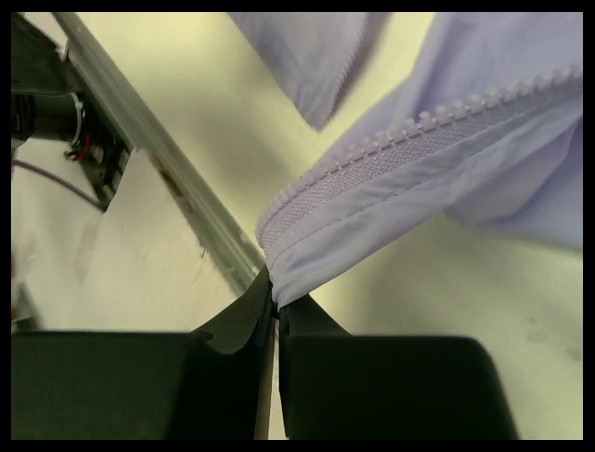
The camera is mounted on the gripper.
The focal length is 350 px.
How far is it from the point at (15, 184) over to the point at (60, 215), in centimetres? 26.7
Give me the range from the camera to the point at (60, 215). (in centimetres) 54.8
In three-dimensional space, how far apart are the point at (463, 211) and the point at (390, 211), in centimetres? 8.7
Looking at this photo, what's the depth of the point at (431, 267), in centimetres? 19.1
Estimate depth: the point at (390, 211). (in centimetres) 10.6
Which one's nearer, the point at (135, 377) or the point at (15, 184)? point at (135, 377)
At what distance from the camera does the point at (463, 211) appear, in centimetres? 17.4
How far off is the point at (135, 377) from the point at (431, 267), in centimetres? 18.3
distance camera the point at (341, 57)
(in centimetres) 21.7
